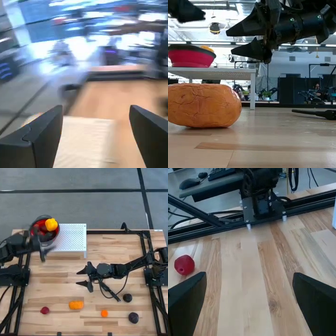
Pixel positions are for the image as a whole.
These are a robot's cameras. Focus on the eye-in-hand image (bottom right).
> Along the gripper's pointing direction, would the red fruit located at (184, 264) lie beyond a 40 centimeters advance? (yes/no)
No
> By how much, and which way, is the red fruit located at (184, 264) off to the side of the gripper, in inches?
Left 5.0 inches
